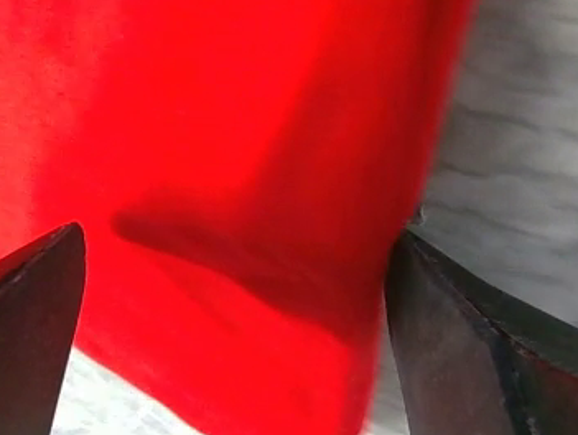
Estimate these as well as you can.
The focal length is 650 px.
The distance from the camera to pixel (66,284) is thirteen centimetres.
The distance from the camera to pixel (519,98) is twelve centimetres.
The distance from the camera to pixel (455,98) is twelve centimetres.
